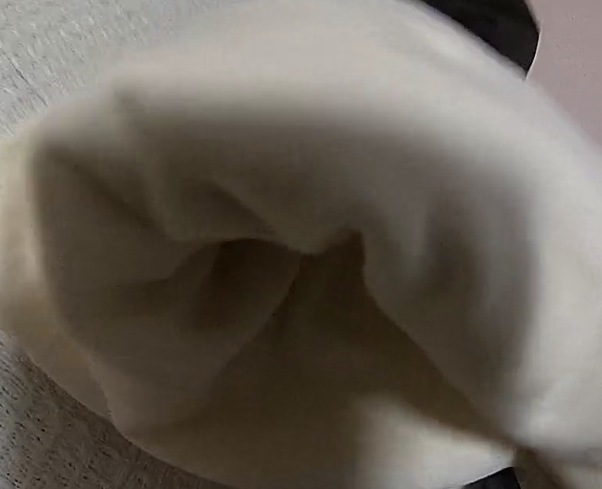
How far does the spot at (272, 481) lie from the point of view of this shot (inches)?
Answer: 3.5
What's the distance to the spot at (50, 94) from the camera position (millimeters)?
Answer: 141
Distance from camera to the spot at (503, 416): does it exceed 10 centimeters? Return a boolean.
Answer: false
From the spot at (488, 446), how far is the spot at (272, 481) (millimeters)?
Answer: 43
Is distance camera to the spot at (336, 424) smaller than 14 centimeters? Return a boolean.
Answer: true
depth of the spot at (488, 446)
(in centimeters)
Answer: 7.9
